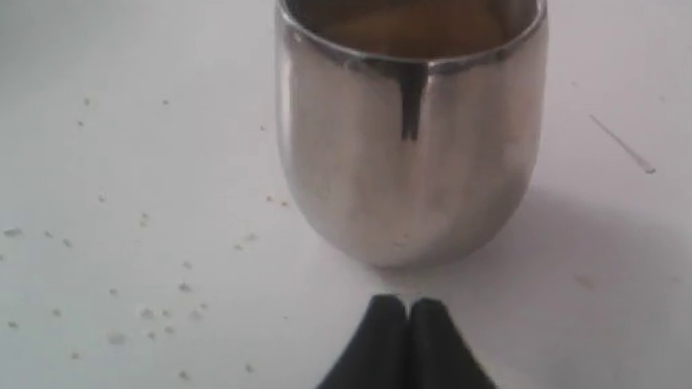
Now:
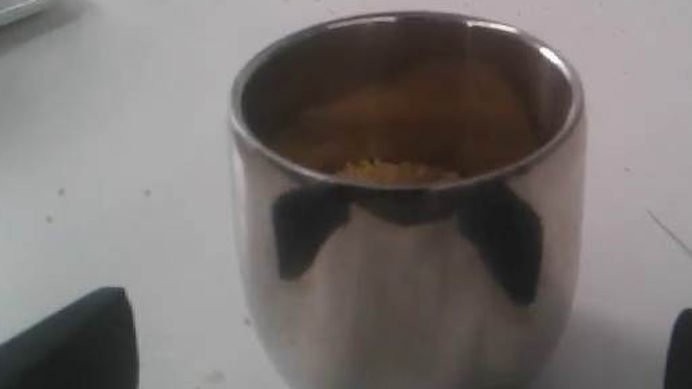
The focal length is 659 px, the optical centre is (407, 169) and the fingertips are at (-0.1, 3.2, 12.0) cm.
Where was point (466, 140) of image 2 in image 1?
[452, 49]
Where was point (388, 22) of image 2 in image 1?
out of view
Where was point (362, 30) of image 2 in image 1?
out of view
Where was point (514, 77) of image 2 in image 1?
out of view
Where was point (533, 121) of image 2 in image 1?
[504, 32]
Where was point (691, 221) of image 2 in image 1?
[625, 122]
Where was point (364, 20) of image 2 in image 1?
out of view
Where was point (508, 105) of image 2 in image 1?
[485, 22]
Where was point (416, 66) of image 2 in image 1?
out of view
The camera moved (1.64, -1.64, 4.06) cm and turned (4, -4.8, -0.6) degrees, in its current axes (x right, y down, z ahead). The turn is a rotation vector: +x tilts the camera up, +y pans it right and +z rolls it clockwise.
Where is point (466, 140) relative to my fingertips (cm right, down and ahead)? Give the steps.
Match in image 1: (452, 49)
Lens distortion: small
Without the rotation = (452, 49) rotated by (-4, 4.8, 0.6) degrees = (508, 96)
Parallax in y = 96 − 140 = -44 px
Pixels from centre = 96 − 169 = -73 px
Depth = (focal length × move down − pixels from centre × move ahead) ÷ parallax = (659 × (-1.64) − (-73) × 4.06) ÷ (-44) = (-1080.76 − (-296.38)) ÷ (-44) = -784.38 ÷ (-44) = 17.8 cm
Right of the camera = (x − centre x) × depth ÷ focal length = (466 − 407) × 17.8 ÷ 659 = 1.6 cm
Down from the camera = (y − centre y) × depth ÷ focal length = (140 − 169) × 17.8 ÷ 659 = -0.8 cm
From the fingertips = (right, down, depth) − fingertips = (1.6, -0.8, 17.8) − (-0.1, 3.2, 12.0) = (1.7, -4.0, 5.8) cm
Would the fingertips close on that exact spot? no
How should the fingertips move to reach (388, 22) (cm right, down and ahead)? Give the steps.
Match in image 1: out of view, so can't triangulate
Depth ≈ 16.0 cm
Right of the camera = (x − centre x) × depth ÷ focal length = (388 − 407) × 16.0 ÷ 659 = -0.5 cm
Down from the camera = (y − centre y) × depth ÷ focal length = (22 − 169) × 16.0 ÷ 659 = -3.6 cm
From the fingertips = (right, down, depth) − fingertips = (-0.5, -3.6, 16.0) − (-0.1, 3.2, 12.0) = (-0.4, -6.8, 4.0) cm
Would the fingertips close on that exact spot? no
